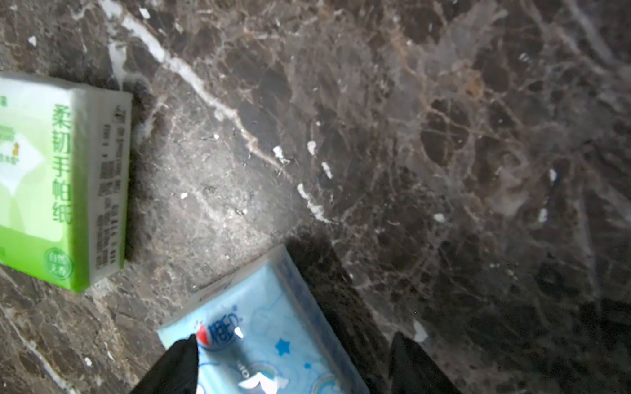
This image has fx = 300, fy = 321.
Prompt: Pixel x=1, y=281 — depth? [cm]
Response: 15.7

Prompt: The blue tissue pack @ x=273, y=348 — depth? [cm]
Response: 10.0

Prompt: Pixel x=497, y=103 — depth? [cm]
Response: 9.9

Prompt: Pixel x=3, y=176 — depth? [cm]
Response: 10.6

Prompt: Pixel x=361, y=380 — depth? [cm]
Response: 12.3

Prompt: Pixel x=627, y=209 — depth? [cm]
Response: 9.9

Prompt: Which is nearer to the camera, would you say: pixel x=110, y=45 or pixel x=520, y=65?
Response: pixel x=520, y=65

